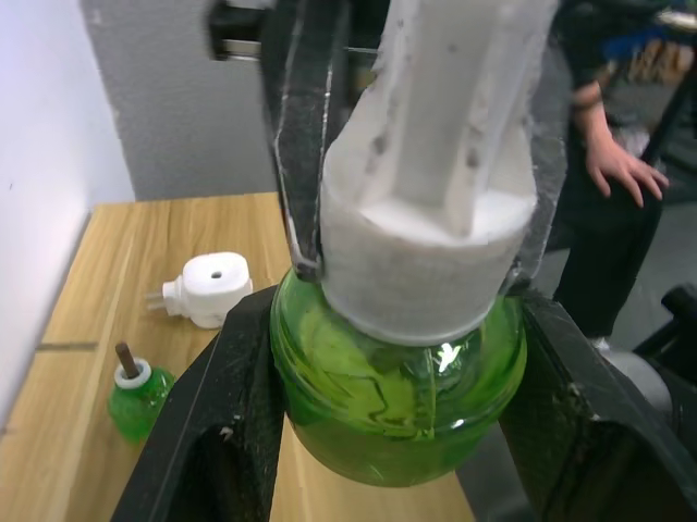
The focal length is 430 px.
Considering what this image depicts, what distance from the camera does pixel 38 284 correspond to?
36.6 cm

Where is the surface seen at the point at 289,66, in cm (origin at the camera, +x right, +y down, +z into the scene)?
(-0.9, -3.0, 6.7)

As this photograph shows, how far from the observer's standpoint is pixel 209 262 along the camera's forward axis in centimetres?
35.1

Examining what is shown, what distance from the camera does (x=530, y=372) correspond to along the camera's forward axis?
68mm

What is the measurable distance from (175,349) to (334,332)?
12.12 inches

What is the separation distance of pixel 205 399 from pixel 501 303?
46mm

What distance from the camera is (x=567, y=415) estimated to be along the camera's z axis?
0.198 ft

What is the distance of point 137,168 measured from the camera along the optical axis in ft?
2.194

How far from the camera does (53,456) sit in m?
0.274

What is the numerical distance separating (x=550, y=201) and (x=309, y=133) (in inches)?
1.68

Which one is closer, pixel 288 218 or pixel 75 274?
pixel 288 218

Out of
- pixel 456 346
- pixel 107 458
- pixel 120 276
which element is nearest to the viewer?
pixel 456 346

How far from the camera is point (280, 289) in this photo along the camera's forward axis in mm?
71

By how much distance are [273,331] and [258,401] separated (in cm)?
1.1

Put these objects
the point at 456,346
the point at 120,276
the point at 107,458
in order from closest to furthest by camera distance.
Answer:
1. the point at 456,346
2. the point at 107,458
3. the point at 120,276

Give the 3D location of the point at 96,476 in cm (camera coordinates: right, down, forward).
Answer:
(-15.7, 13.6, 26.3)

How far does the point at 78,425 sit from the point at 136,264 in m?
0.169

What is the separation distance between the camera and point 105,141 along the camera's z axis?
1.907ft

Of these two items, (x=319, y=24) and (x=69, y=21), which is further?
(x=69, y=21)

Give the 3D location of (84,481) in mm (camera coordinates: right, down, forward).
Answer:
(-164, 138, 262)

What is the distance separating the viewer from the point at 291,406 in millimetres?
70

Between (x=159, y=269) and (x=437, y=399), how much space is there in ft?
1.306
